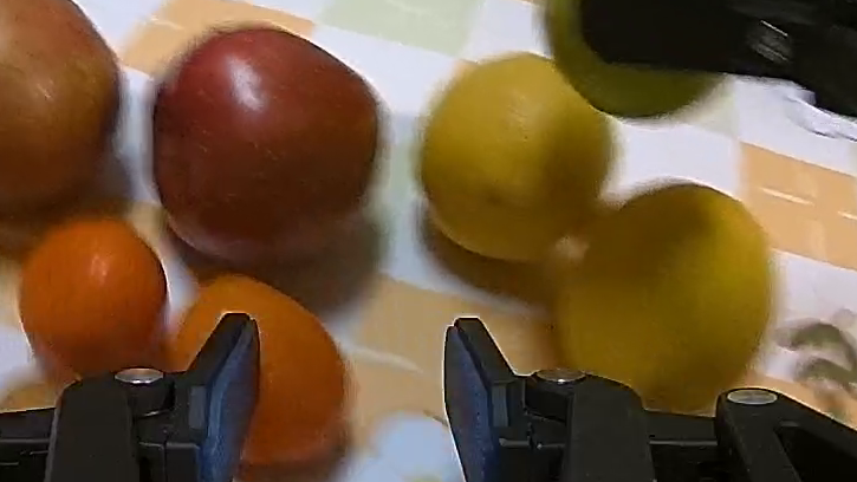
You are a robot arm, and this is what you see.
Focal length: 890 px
[request] Would pushing the small brown round fruit at (8, 84) to the left, as seen from the camera, move it toward the dark red apple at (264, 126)?
[reply] no
[request] If the dark red apple should be pushed away from the small brown round fruit at (8, 84), do the fingers go on its left or right side in the camera image?
[reply] left
